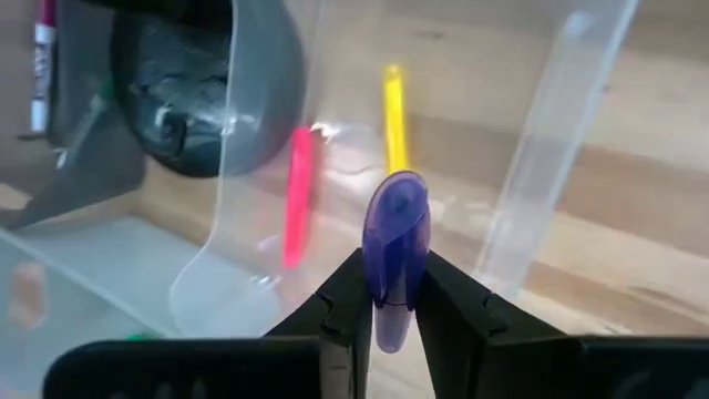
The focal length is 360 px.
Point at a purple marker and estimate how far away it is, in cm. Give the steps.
Pixel: (397, 223)
Edges: (365, 262), (424, 262)
Size in the image = 424 - 365 = 59 px
Real size ≈ 1.4 cm
Depth = focal length * real size / size in the image = 360 * 1.4 / 59 = 8.5 cm
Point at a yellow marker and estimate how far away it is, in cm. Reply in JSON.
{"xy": [394, 109], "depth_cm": 18.2}
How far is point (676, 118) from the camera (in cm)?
14.3
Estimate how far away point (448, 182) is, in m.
0.185
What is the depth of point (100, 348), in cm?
3.5
